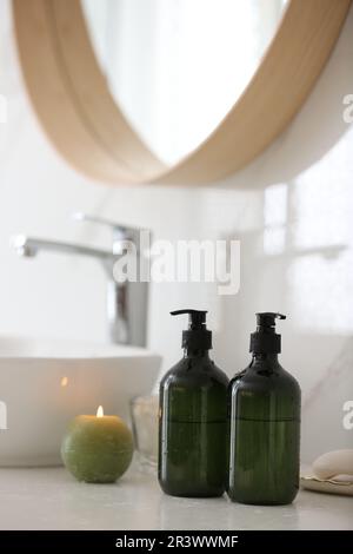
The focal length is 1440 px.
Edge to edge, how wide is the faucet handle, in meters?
0.04 metres
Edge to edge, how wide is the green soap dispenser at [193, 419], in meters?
0.07 metres
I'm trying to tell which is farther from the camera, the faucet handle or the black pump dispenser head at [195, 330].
The faucet handle
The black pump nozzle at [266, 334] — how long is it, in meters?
0.04 metres
